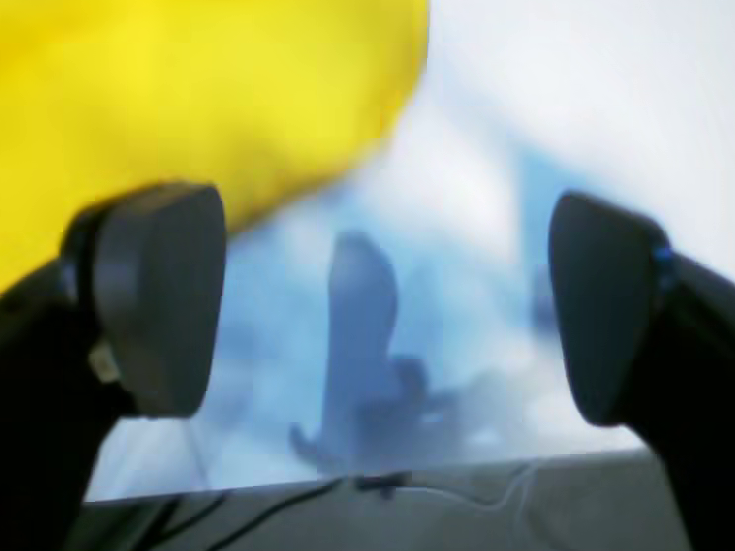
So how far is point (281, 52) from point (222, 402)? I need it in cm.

Roughly 14.4cm in a straight line.

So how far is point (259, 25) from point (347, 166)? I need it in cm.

Roughly 6.0cm in a straight line.

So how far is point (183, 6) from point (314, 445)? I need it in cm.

Roughly 18.2cm in a straight line.

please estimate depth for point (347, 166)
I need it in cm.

I'd estimate 20.5cm.

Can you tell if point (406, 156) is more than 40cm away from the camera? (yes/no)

no

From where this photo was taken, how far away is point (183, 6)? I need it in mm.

204mm or so.

